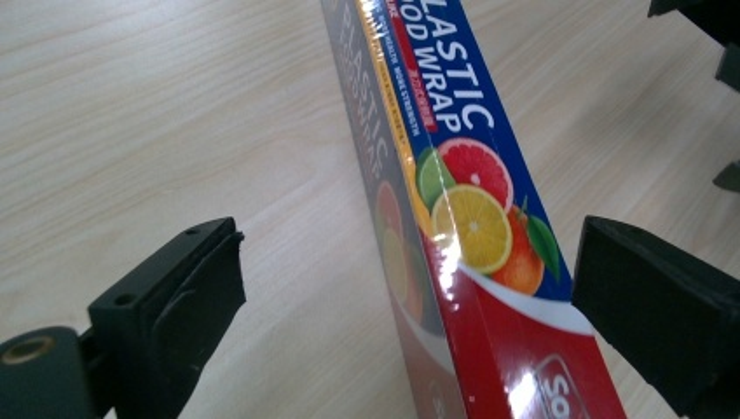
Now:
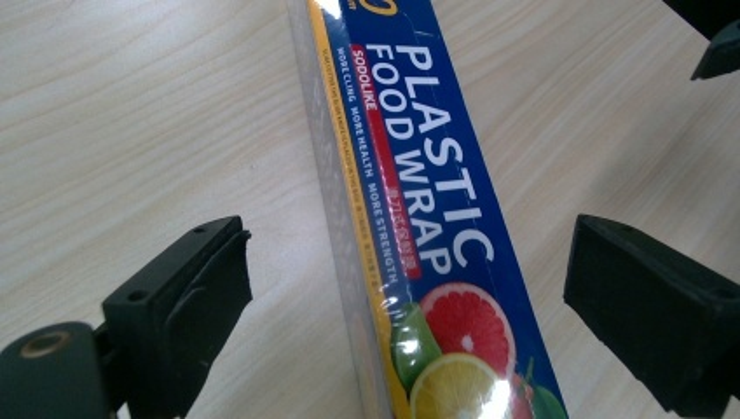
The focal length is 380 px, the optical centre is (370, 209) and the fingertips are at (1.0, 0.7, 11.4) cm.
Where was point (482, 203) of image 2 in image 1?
[483, 89]
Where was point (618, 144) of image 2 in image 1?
[598, 86]
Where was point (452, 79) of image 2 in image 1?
[457, 2]
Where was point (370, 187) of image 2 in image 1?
[396, 70]
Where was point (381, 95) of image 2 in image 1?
[402, 8]
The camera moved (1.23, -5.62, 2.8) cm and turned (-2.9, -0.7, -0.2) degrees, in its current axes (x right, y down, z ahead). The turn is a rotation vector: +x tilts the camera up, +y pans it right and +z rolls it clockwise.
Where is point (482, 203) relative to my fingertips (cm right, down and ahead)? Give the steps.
In image 1: (483, 89)
Lens distortion: small
With the camera's turn undone = (483, 89) rotated by (2.9, 0.7, 0.2) degrees = (491, 67)
Shift in y = 67 - 203 = -136 px
Pixels from centre = 67 - 209 = -142 px
Depth = (focal length * move down - pixels from centre * move ahead) / shift = (380 * (-5.62) - (-142) * 2.8) / (-136) = (-2135.6 - (-397.6)) / (-136) = -1738 / (-136) = 12.8 cm
Right of the camera = (x - centre x) * depth / focal length = (482 - 370) * 12.8 / 380 = 3.8 cm
Down from the camera = (y - centre y) * depth / focal length = (203 - 209) * 12.8 / 380 = -0.2 cm
From the fingertips = (right, down, depth) - fingertips = (3.8, -0.2, 12.8) - (1.0, 0.7, 11.4) = (2.8, -0.9, 1.4) cm
Would the fingertips close on that exact spot? no
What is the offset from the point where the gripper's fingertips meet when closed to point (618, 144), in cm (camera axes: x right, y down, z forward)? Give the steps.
In image 1: (598, 86)
Lens distortion: small
With the camera's turn undone = (598, 86) rotated by (2.9, 0.7, 0.2) degrees = (609, 64)
Shift in y = 64 - 144 = -80 px
Pixels from centre = 64 - 209 = -145 px
Depth = (focal length * move down - pixels from centre * move ahead) / shift = (380 * (-5.62) - (-145) * 2.8) / (-80) = (-2135.6 - (-406)) / (-80) = -1729.6 / (-80) = 21.6 cm
Right of the camera ~ 14.3 cm
Down from the camera ~ -3.8 cm
From the fingertips = (right, down, depth) - fingertips = (14.3, -3.8, 21.6) - (1.0, 0.7, 11.4) = (13.3, -4.5, 10.2) cm
Would the fingertips close on that exact spot? no
